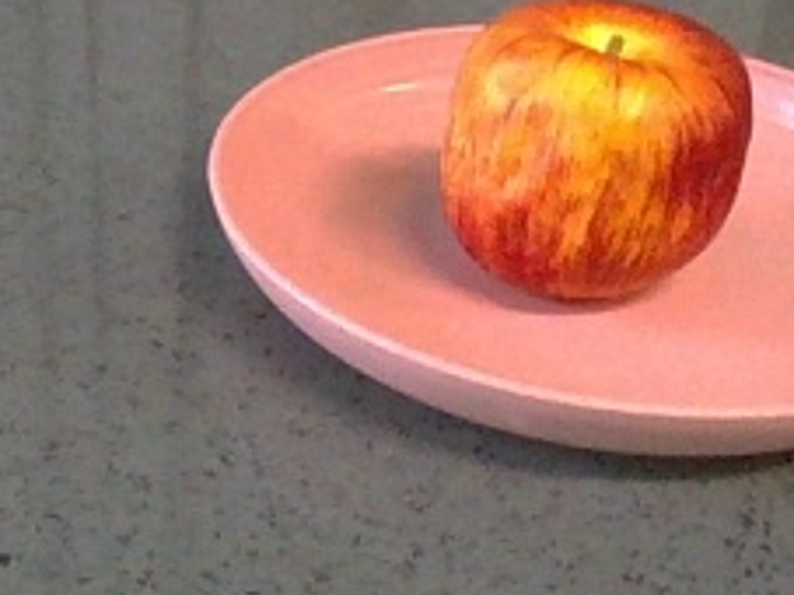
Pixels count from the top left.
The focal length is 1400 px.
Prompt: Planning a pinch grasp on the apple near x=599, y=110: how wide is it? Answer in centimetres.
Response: 6.5 cm

